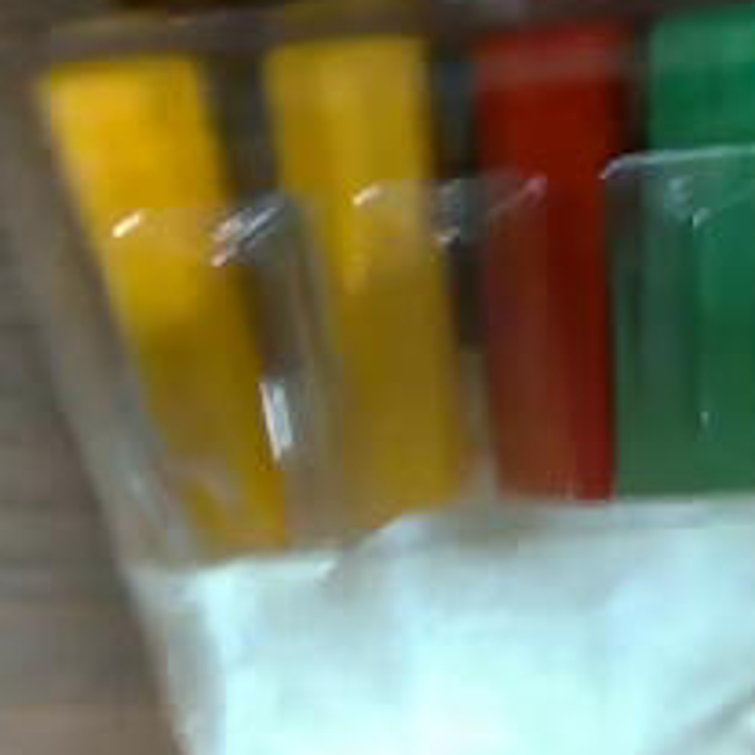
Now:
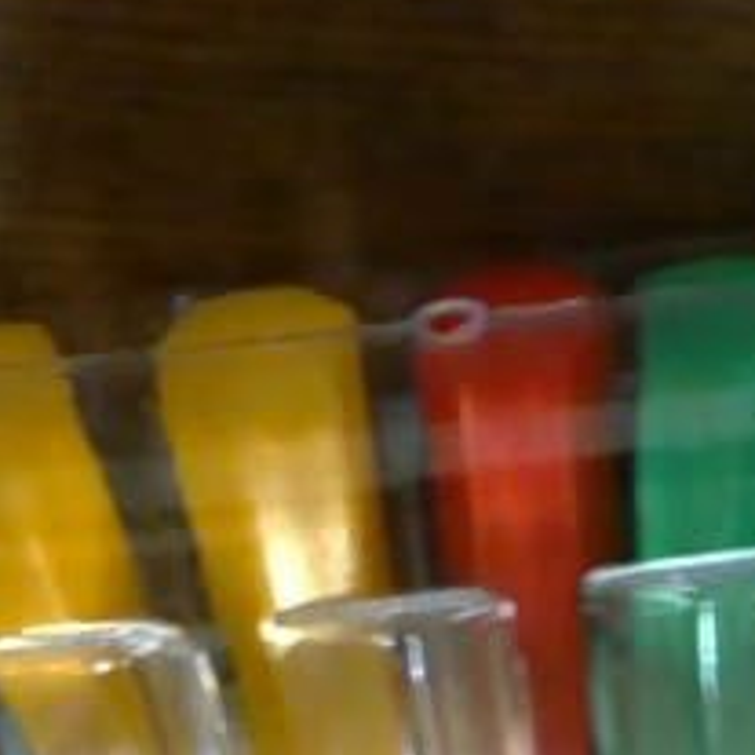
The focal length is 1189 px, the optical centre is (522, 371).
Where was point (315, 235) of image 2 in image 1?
out of view
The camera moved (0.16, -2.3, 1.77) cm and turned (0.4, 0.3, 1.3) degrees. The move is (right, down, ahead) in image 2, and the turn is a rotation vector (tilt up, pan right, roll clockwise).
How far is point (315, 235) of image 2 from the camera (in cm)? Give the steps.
Match in image 1: out of view, so can't triangulate
Estimated depth ≈ 7.7 cm
